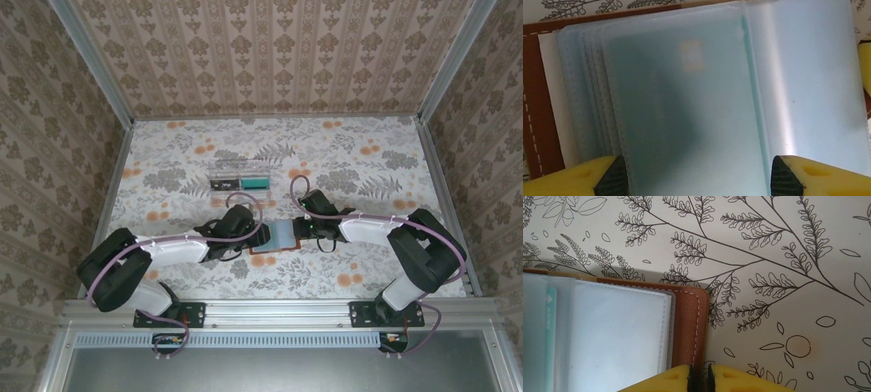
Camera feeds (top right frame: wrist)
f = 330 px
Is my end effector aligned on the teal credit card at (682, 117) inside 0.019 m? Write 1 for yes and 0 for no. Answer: 1
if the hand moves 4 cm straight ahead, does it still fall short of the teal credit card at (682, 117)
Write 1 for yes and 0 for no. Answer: 0
